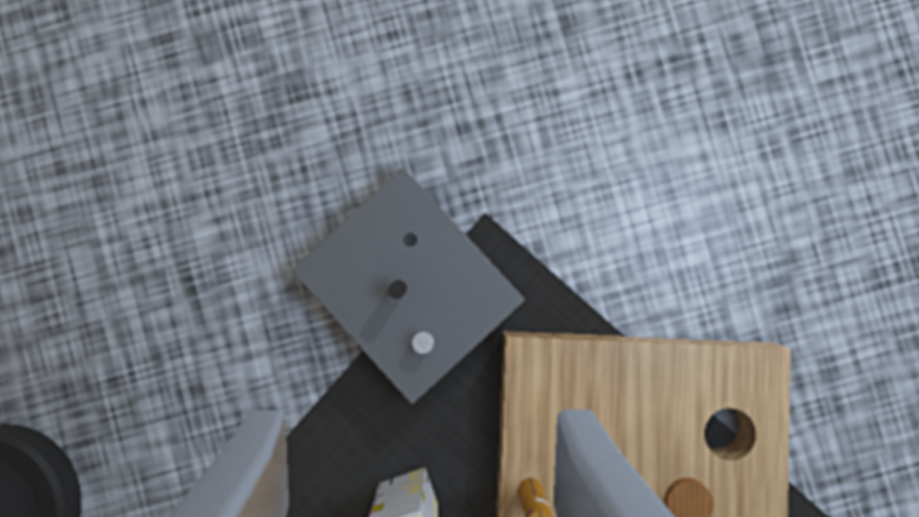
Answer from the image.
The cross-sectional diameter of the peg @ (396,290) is 9 millimetres.
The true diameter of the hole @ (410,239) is 8 millimetres.
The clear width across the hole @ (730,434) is 28 millimetres.
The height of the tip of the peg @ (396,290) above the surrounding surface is 17 millimetres.
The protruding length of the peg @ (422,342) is 8 millimetres.
